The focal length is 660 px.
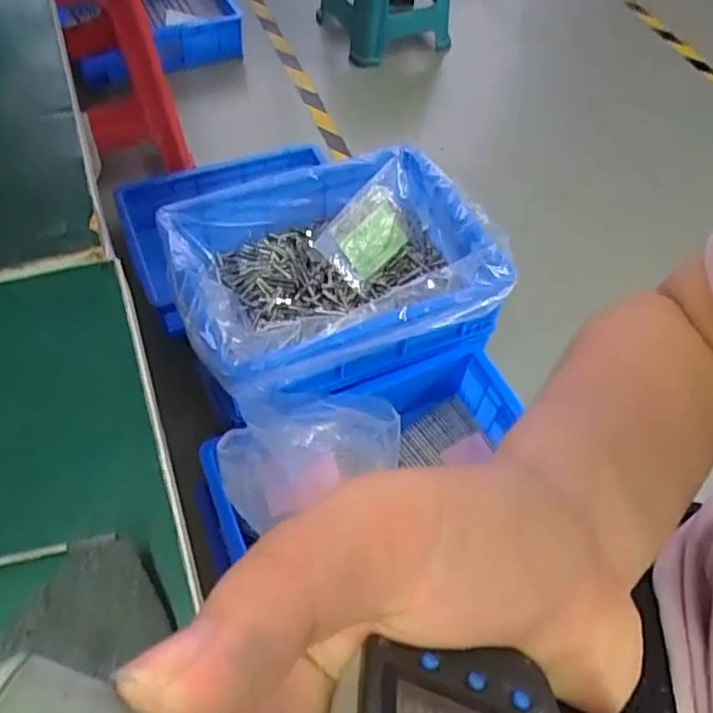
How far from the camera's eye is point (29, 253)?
0.905 ft

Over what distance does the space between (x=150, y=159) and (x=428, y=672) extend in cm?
126.8

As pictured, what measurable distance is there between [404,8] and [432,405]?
1011 millimetres

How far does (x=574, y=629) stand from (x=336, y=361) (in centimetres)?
65.5

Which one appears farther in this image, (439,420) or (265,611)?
(439,420)

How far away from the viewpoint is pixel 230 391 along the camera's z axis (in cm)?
75.7

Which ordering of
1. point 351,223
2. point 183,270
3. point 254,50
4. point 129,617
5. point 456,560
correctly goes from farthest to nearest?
point 254,50, point 351,223, point 183,270, point 129,617, point 456,560

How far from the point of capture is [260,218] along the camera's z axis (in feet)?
3.06

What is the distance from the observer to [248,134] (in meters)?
1.55

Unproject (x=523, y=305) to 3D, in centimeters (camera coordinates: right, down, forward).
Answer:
(40.4, -12.5, 159.1)

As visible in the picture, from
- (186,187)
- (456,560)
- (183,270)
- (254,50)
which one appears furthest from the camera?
(254,50)

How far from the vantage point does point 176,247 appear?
0.83 meters

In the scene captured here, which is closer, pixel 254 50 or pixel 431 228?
pixel 431 228

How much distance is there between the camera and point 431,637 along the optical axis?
4.78 inches

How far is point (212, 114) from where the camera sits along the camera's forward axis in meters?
1.54

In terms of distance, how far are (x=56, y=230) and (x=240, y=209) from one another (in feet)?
2.15

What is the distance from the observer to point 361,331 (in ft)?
2.56

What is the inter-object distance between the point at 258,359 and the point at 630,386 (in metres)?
0.56

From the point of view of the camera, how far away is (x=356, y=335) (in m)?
0.78

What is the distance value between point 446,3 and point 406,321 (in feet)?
3.32

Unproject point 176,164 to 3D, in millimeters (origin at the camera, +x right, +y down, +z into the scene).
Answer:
(-336, -359, 1225)

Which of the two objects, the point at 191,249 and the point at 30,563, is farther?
the point at 191,249

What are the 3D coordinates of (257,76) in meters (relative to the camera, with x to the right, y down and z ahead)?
(-0.220, -0.623, 1.459)
